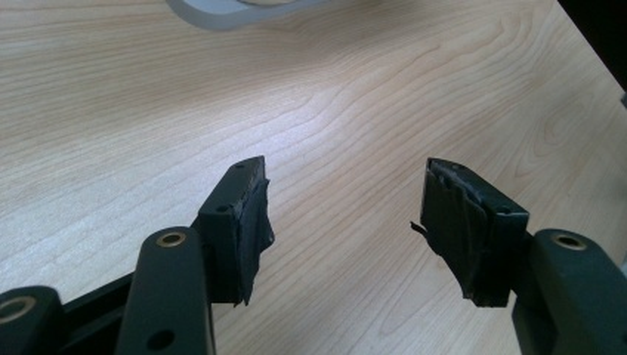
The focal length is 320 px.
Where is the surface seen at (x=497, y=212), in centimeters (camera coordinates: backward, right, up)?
(-6.9, 4.0, -0.8)

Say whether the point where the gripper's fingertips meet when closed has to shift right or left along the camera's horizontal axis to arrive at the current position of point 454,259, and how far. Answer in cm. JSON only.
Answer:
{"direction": "right", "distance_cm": 2.7}

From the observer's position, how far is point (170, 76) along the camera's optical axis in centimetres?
16.2

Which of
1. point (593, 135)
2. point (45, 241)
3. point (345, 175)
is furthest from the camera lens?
point (593, 135)

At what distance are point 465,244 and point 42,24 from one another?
0.192 meters

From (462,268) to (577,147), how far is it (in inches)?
13.77

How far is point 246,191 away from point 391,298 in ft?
0.406

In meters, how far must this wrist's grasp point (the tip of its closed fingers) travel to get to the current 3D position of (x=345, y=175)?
0.077

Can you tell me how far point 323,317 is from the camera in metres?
0.153

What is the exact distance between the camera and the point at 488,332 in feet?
0.636

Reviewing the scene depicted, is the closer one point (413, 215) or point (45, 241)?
point (45, 241)

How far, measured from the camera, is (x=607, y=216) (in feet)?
1.006

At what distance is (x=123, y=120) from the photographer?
0.144m

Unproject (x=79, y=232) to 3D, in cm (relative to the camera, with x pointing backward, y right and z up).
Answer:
(-12.3, -9.0, -2.1)

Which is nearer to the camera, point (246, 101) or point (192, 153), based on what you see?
point (192, 153)

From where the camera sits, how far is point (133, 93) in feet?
0.494

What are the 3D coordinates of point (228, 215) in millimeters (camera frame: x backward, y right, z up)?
(-71, -19, -8)

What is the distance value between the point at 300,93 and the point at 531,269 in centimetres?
15.5

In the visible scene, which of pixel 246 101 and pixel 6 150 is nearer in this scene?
pixel 6 150

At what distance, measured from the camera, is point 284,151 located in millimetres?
176

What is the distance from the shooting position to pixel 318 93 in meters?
0.201

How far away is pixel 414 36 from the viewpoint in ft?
0.889

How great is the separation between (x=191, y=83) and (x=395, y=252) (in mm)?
144

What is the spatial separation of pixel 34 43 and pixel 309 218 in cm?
14.7

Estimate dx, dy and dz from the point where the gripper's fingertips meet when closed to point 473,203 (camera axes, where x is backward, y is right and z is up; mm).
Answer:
(35, 29, -4)

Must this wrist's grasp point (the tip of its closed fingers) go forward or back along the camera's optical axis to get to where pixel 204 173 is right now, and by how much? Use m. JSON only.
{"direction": "forward", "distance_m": 0.041}

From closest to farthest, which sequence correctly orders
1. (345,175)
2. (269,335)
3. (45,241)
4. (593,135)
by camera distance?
(45,241) < (269,335) < (345,175) < (593,135)
